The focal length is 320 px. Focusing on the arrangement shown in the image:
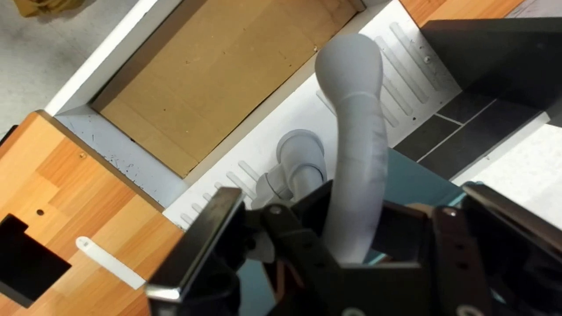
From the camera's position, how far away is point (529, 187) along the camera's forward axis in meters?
0.899

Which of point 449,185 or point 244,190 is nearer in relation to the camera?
point 449,185

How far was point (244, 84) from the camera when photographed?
0.412 meters

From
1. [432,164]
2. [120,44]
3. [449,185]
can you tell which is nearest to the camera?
[449,185]

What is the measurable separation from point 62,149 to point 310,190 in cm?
26.4

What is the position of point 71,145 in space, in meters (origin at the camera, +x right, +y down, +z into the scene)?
(-0.213, -0.013, 0.330)

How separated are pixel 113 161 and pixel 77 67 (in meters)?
0.643

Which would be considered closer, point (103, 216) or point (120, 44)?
point (120, 44)

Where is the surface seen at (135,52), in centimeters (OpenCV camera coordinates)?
(-17.1, -12.5, 38.2)

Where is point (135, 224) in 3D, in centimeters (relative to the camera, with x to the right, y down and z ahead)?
(-16.4, 7.6, 36.3)

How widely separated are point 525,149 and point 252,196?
853mm

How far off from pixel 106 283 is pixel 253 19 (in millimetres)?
362

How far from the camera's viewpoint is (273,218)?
0.386 ft

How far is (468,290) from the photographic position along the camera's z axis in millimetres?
75

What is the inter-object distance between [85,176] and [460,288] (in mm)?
364

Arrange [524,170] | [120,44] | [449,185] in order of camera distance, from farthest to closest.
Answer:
1. [524,170]
2. [120,44]
3. [449,185]

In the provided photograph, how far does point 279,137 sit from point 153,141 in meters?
0.188

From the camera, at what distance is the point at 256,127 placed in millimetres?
334

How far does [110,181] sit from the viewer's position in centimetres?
34.5

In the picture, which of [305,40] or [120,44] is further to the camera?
[305,40]

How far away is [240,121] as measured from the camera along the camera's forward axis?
431 millimetres

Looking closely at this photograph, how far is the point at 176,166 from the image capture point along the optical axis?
444 mm

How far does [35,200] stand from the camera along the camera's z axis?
348mm
